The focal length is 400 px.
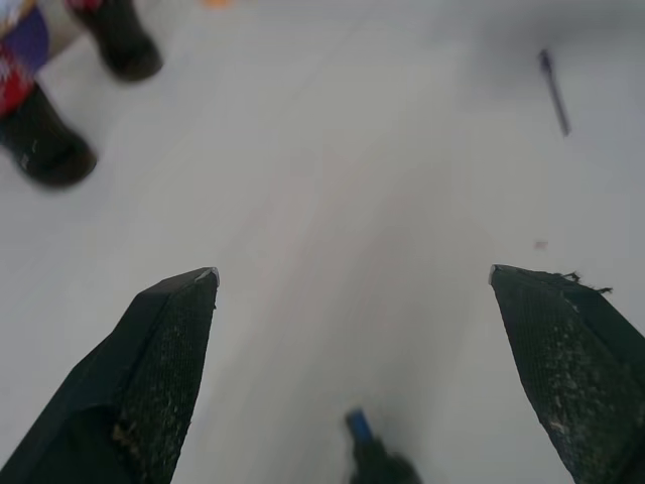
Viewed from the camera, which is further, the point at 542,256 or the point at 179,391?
the point at 542,256

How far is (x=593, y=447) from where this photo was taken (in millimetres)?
67

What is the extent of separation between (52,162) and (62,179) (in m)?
0.015

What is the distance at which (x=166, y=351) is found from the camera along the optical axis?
0.233ft

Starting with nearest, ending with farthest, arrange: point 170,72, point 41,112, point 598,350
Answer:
point 598,350 → point 41,112 → point 170,72

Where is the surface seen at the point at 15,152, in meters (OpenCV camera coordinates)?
(-0.231, -0.072, 0.295)

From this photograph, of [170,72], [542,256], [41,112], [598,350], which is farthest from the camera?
[170,72]

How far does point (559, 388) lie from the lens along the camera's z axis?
0.245 ft

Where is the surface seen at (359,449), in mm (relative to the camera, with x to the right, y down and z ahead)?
(18, 104, 206)

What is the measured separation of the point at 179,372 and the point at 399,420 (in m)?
0.164

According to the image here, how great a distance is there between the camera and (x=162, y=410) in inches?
2.70

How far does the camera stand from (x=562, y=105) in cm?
31.5

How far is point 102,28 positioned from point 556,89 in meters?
0.394

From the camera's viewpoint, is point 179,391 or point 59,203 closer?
point 179,391

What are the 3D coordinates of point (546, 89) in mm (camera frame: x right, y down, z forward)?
(183, -131, 326)

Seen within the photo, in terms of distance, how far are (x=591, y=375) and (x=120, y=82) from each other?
1.510 feet

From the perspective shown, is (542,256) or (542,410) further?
(542,256)

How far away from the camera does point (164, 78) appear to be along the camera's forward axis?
40.0cm

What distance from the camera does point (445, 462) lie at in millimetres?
194

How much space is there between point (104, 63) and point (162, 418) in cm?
41.8

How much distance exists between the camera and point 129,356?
62 mm

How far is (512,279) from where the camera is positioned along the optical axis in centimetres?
9.4

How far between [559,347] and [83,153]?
37.1 cm
